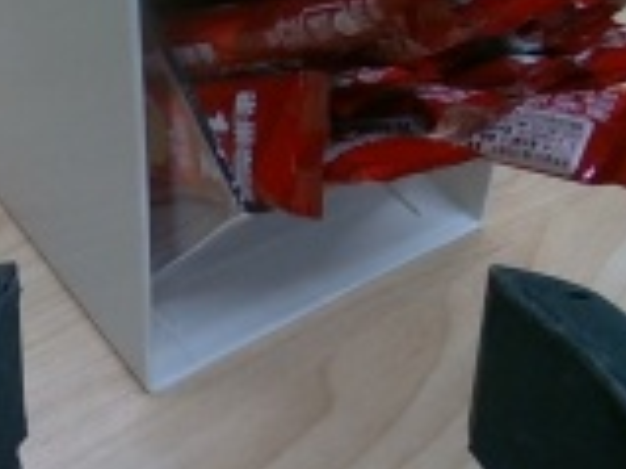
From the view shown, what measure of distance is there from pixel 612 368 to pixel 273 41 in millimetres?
100

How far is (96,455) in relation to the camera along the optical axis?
205 millimetres

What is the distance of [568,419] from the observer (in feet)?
0.279

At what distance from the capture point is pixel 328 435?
22.9 cm

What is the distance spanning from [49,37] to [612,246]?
0.209m

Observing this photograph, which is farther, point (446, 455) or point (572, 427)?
point (446, 455)

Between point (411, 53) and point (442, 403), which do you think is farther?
point (442, 403)

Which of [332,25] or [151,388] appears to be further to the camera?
[151,388]

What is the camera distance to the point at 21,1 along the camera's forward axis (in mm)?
197

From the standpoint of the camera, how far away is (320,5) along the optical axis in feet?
0.520

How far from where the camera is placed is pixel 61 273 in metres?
0.238

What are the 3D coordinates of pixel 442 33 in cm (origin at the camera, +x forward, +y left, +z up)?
(17.0, -2.3, 3.8)

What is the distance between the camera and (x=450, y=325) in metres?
0.269

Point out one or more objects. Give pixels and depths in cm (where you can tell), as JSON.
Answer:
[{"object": "box", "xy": [41, 61], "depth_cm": 20.0}, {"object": "red sachets", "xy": [431, 61]}]

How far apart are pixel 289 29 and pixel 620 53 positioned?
87 mm

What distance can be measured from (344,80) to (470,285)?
132 mm

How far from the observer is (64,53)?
0.623 ft

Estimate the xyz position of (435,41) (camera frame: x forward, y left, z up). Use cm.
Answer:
(16.7, -2.2, 3.6)
